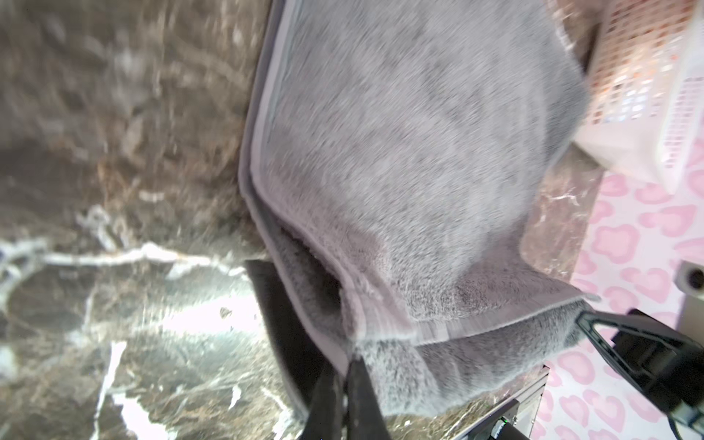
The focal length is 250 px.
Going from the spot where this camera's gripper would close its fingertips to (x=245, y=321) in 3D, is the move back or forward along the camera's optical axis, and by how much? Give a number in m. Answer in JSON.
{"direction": "forward", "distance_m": 0.074}

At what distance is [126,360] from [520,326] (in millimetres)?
308

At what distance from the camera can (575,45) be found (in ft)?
1.169

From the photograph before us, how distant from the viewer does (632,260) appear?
0.582 meters

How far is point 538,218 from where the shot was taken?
0.410m

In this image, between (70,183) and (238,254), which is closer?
(70,183)

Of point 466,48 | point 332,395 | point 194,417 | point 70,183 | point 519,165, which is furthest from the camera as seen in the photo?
point 519,165

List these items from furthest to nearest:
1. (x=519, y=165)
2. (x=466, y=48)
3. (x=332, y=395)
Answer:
(x=519, y=165) > (x=466, y=48) > (x=332, y=395)

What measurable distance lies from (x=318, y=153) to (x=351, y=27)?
0.071 m

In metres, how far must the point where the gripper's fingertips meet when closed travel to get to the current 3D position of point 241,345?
0.107

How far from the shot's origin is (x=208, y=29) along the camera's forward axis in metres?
0.126

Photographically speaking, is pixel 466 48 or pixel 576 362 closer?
pixel 466 48

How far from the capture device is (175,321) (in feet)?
0.474

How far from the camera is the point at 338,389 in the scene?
7.2 centimetres

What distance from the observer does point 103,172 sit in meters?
0.115

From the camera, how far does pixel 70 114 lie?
0.348 feet

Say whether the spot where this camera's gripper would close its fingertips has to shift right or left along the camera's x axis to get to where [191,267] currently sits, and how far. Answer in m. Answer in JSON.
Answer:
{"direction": "left", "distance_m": 0.087}

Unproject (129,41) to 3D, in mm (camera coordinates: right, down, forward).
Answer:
(-96, -75, 111)

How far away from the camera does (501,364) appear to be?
0.669ft

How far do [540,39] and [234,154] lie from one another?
300 mm

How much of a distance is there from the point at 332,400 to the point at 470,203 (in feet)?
0.707

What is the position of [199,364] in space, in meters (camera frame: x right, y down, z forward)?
(-0.091, 0.086, 0.157)

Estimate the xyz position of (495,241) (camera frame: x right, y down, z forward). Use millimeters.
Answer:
(176, 24, 284)

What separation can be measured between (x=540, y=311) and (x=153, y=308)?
0.324 meters

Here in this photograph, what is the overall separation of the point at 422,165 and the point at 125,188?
7.18 inches

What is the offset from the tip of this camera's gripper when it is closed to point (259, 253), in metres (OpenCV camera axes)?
(-0.054, -0.030, 0.069)

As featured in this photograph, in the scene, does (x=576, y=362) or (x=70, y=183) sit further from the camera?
(x=576, y=362)
